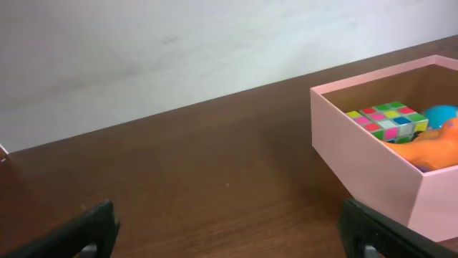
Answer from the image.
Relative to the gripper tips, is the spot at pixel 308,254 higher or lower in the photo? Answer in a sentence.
The spot at pixel 308,254 is lower in the photo.
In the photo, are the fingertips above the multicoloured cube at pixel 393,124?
No.
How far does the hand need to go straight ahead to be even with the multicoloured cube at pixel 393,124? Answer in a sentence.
The axial distance from the jaws to the multicoloured cube at pixel 393,124 is 19.3 cm.
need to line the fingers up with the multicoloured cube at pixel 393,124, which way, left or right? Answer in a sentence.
For alignment with the multicoloured cube at pixel 393,124, the direction of travel is right.
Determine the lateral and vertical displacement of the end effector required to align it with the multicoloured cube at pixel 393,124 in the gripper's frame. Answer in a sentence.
Aligning the claw with the multicoloured cube at pixel 393,124 in the tool frame takes 20.7 cm to the right and 4.9 cm down.
